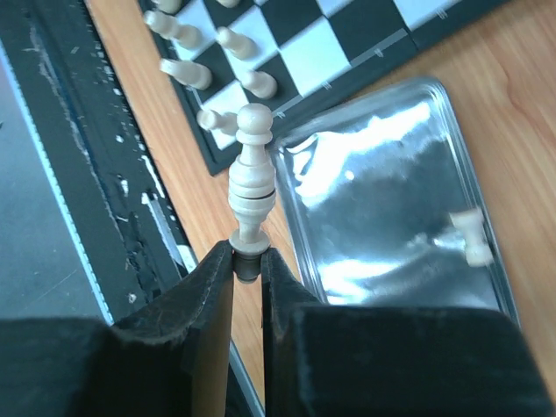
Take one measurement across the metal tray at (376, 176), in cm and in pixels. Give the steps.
True size ≈ 12.3 cm
Edges: (296, 253), (480, 196)
Size in pixels = sqrt((480 - 296)^2 + (253 - 196)^2) = 193 px
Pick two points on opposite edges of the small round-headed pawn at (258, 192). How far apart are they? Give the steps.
True size ≈ 1.5 cm
Edges: (229, 192), (275, 192)
Size in pixels = 275 - 229 = 46 px
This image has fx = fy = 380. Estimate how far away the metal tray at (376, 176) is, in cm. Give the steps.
Depth = focal length * true size / size in pixels = 380 * 12.3 / 193 = 24.2 cm
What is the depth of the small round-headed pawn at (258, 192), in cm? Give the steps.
Depth = focal length * true size / size in pixels = 380 * 1.5 / 46 = 12.4 cm
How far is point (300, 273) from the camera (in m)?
0.274
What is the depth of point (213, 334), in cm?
8.6
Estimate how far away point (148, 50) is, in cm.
32.5
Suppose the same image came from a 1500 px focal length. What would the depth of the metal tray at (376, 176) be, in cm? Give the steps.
Depth = focal length * true size / size in pixels = 1500 * 12.3 / 193 = 95.6 cm
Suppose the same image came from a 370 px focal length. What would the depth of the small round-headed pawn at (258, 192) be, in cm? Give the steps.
Depth = focal length * true size / size in pixels = 370 * 1.5 / 46 = 12.1 cm
